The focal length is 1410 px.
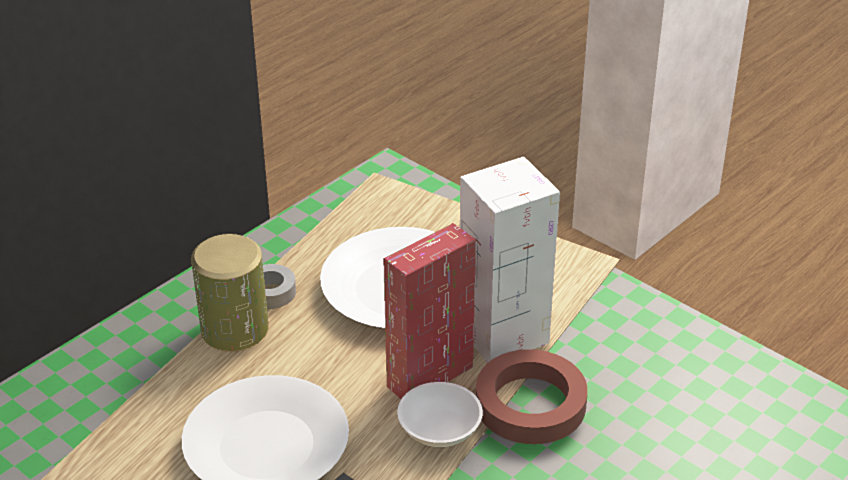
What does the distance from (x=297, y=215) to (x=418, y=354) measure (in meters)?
0.36

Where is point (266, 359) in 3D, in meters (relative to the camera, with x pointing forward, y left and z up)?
(1.512, 0.169, -0.128)

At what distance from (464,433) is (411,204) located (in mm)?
399

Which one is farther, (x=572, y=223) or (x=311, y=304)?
(x=572, y=223)

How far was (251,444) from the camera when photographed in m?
1.41

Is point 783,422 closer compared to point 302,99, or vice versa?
point 783,422

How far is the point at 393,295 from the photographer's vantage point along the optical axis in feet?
4.54

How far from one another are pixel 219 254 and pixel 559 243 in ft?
1.38

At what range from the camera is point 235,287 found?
4.801 ft

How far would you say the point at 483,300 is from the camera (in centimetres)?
146.6

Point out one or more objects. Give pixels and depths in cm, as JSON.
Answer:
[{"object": "plate", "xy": [265, 431], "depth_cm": 142.3}, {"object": "box", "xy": [511, 255], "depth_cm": 142.2}]

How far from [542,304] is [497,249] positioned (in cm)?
11.3

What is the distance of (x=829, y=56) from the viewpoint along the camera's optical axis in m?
3.51

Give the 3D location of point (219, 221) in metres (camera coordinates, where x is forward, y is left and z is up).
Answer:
(2.056, 0.299, 0.027)

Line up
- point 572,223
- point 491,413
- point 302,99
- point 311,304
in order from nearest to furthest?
1. point 491,413
2. point 311,304
3. point 572,223
4. point 302,99

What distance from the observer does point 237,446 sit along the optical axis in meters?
1.41

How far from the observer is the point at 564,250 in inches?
65.27

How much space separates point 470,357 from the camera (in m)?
1.49
